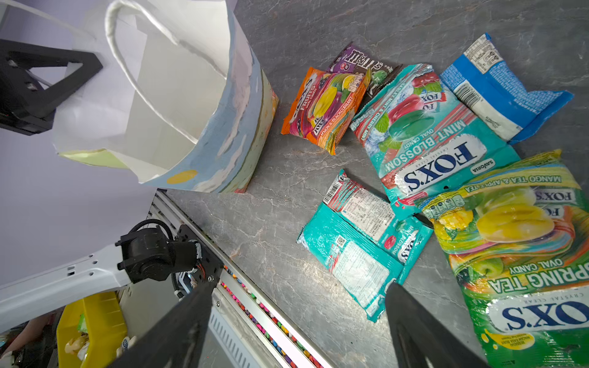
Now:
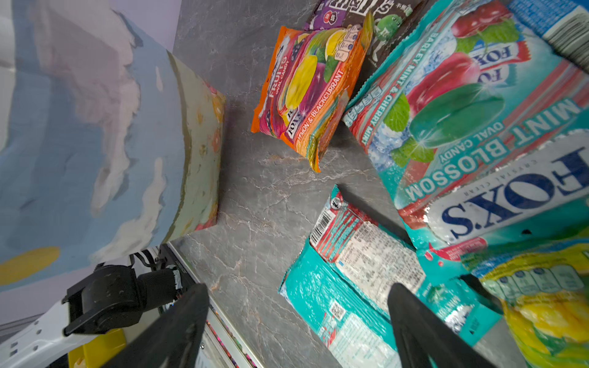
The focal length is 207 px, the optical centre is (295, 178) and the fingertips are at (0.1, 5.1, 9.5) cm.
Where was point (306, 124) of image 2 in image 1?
[327, 126]
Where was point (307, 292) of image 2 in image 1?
[319, 233]
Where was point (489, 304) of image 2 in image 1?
[426, 225]
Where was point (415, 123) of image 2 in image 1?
[391, 128]
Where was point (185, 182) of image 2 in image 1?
[247, 154]
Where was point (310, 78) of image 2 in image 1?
[332, 99]
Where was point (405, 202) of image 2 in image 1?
[384, 173]
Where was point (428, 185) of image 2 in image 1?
[397, 162]
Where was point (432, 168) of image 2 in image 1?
[399, 152]
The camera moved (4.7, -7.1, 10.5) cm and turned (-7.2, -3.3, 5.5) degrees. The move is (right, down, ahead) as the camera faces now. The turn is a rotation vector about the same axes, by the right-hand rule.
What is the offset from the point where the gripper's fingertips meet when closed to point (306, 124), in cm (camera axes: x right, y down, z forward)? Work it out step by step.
In image 1: (327, 126)
Lens distortion: small
Without the rotation = (327, 126) rotated by (7.2, 3.3, -5.5) degrees = (334, 93)
Disparity in y = 93 - 124 = -31 px
Pixels from centre = 93 - 178 = -85 px
Depth = (focal length * move down - pixels from centre * move ahead) / disparity = (207 * (-7.1) - (-85) * 10.5) / (-31) = (-1469.7 - (-892.5)) / (-31) = -577.2 / (-31) = 18.6 cm
Right of the camera ≈ 1.0 cm
Down from the camera ≈ -4.6 cm
Offset = (right, down, depth) - fingertips = (1.0, -4.6, 18.6) - (0.1, 5.1, 9.5) = (0.9, -9.7, 9.1) cm
Would closing now pinch that exact spot? no
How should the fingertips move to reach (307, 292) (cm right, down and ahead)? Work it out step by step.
In image 1: (319, 233)
Lens distortion: small
Without the rotation = (319, 233) rotated by (7.2, 3.3, -5.5) degrees = (334, 203)
Disparity in y = 203 - 292 = -89 px
Pixels from centre = 203 - 178 = 25 px
Depth = (focal length * move down - pixels from centre * move ahead) / disparity = (207 * (-7.1) - 25 * 10.5) / (-89) = (-1469.7 - 262.5) / (-89) = -1732.2 / (-89) = 19.5 cm
Right of the camera ≈ 1.1 cm
Down from the camera ≈ 10.1 cm
Offset = (right, down, depth) - fingertips = (1.1, 10.1, 19.5) - (0.1, 5.1, 9.5) = (1.0, 5.0, 10.0) cm
Would closing now pinch that exact spot? no
